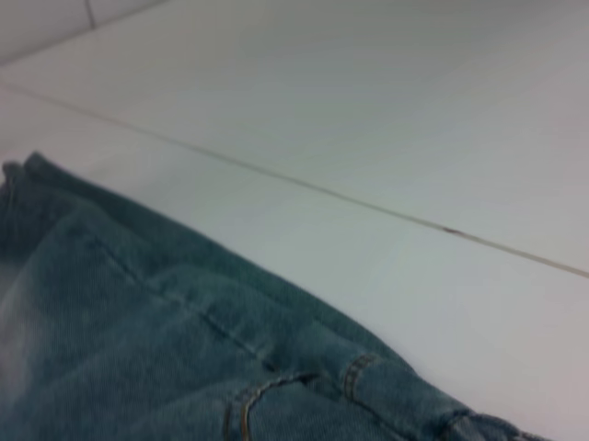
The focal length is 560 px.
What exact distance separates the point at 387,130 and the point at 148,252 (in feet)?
0.863

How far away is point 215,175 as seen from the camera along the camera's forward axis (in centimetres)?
50.4

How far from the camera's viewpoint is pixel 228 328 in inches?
12.89

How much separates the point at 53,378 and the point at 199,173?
0.811 ft

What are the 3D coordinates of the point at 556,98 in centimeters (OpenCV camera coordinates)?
(25.4, -12.3, 56.0)

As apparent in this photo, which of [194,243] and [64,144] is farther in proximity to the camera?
[64,144]

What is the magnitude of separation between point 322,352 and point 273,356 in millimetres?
30

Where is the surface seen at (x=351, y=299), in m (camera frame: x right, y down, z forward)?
(0.033, 0.050, 0.360)

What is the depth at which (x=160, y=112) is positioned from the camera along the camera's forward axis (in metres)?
0.624

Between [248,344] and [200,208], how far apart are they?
17.7 cm

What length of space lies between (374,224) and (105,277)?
0.195 meters

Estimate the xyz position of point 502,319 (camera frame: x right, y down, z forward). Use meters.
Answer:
(0.120, 0.058, 0.334)

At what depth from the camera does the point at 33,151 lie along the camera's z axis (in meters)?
0.577

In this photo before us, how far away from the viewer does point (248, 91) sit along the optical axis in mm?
650

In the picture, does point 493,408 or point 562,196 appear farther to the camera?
point 562,196

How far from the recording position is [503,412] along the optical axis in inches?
11.19

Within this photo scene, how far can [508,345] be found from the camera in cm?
31.8

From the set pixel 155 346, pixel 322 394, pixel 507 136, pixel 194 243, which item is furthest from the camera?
pixel 507 136

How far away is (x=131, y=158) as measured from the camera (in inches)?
21.42

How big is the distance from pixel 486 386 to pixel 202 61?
585mm

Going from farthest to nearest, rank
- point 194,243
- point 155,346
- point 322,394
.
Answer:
1. point 194,243
2. point 155,346
3. point 322,394

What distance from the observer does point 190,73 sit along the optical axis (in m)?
0.710
